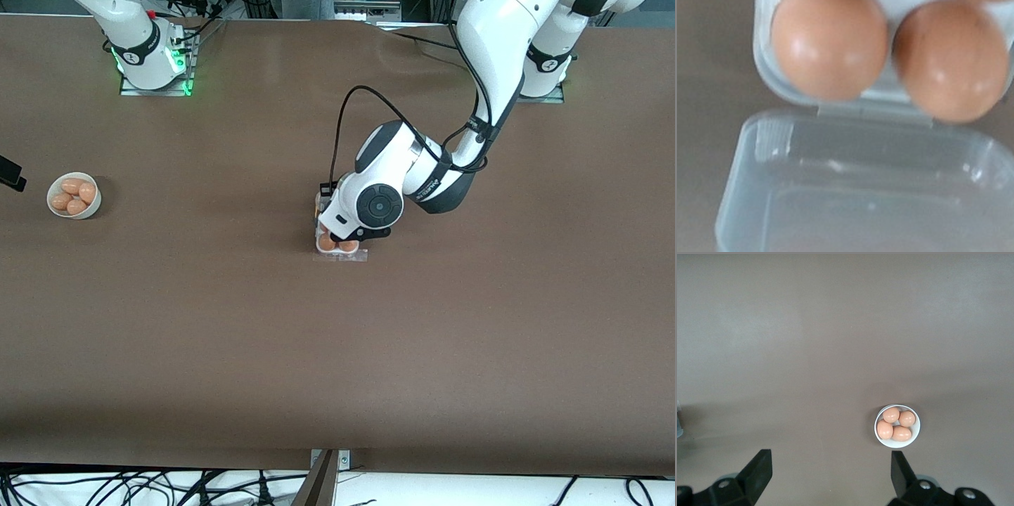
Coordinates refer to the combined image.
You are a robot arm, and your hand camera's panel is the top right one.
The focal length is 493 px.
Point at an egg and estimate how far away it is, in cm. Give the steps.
Location: (953, 61)
Opposite edges: (924, 4), (980, 116)
Span in pixels = √((980 - 924)² + (116 - 4)²) = 125 px
True span ≈ 4.8 cm
Distance from the camera = focal length × true span / span in pixels = 493 × 4.8 / 125 = 18.9 cm
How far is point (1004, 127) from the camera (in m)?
0.26
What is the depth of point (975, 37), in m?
0.18
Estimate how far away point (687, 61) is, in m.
0.22
